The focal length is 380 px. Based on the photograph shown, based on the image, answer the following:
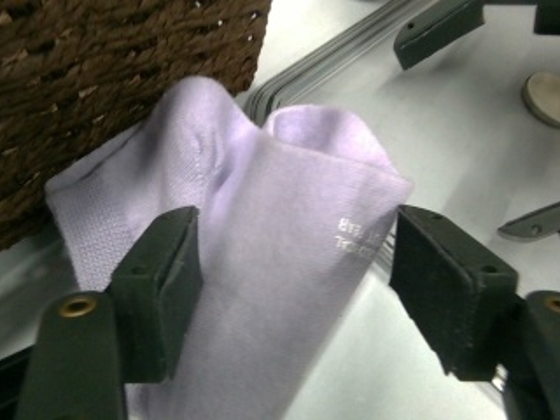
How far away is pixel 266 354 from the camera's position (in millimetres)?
93

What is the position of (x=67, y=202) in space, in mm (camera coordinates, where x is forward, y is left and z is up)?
(98, 57, 2)

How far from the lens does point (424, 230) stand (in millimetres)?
83

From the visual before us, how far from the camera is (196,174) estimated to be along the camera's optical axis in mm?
98

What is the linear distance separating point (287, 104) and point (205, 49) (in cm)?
5.4

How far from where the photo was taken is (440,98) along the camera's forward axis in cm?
19.9

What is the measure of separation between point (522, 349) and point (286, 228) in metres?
0.05

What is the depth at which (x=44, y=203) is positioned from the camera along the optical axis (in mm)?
117

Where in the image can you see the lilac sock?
[258, 237]

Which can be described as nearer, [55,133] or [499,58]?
[55,133]

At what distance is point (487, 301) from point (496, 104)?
0.18m

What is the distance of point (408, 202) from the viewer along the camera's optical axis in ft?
0.55

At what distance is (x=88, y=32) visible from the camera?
3.48 inches

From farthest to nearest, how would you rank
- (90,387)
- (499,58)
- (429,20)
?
(499,58) → (429,20) → (90,387)

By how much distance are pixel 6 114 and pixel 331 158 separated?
0.269 feet

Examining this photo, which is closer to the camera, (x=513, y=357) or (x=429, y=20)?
(x=513, y=357)

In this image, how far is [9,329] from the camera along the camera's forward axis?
0.377 feet

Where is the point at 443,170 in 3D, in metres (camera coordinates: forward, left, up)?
(0.179, -0.075, 0.018)
